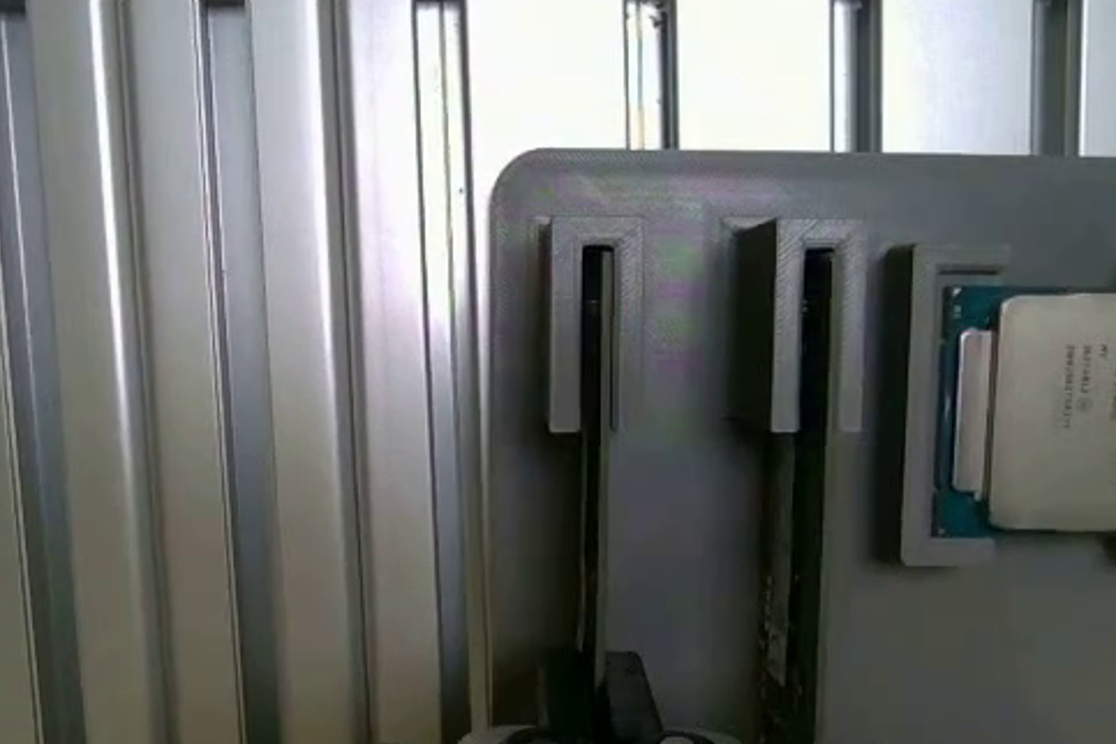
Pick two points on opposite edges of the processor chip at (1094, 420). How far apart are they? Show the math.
Real span: about 4.1 cm
Endpoints: (1089, 530), (1101, 294)
Apparent span = sqrt((1101 - 1089)^2 + (530 - 294)^2) = 236 px
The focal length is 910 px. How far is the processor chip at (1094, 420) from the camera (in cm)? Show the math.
Depth = focal length * real span / apparent span = 910 * 4.1 / 236 = 15.8 cm
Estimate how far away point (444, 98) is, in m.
0.172
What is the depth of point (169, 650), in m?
0.177
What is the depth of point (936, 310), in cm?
16.0
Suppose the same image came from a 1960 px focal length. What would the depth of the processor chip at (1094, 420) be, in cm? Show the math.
Depth = focal length * real span / apparent span = 1960 * 4.1 / 236 = 34.1 cm
